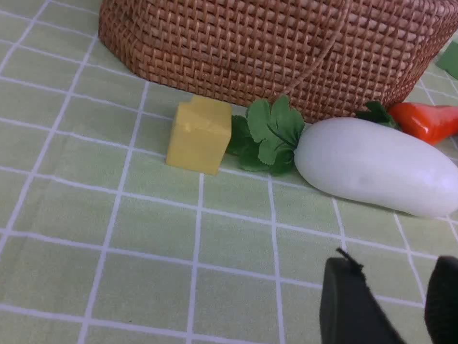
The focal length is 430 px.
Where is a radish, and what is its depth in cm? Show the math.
Pixel: (378, 166)
Endpoints: (338, 195), (360, 120)
Size in the image = sqrt((360 - 338)^2 + (195 - 120)^2) = 78 px
Real size ≈ 5.2 cm
Depth = focal length * real size / size in the image = 430 * 5.2 / 78 = 28.7 cm
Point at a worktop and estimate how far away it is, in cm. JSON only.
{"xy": [57, 215], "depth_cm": 21.8}
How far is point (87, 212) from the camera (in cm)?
22.6
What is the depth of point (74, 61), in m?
0.311
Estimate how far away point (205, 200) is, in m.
0.262
